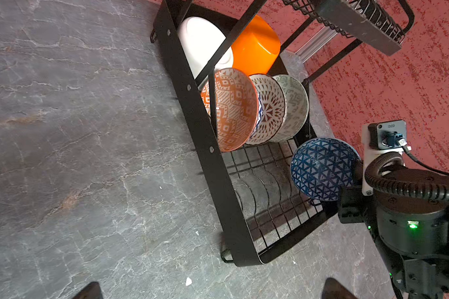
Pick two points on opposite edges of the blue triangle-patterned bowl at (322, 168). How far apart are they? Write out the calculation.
True size ≈ 11.6 cm
Edges: (304, 194), (348, 144)
Size in the image = sqrt((348 - 304)^2 + (194 - 144)^2) = 67 px
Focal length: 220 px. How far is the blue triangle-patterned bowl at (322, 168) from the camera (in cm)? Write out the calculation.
Distance from the camera = focal length * true size / size in the image = 220 * 11.6 / 67 = 38.1 cm
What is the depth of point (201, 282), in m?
0.297
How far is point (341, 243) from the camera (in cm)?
51.4
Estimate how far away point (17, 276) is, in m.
0.203
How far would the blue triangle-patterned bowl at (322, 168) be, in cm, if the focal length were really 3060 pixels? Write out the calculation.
Distance from the camera = focal length * true size / size in the image = 3060 * 11.6 / 67 = 529.8 cm
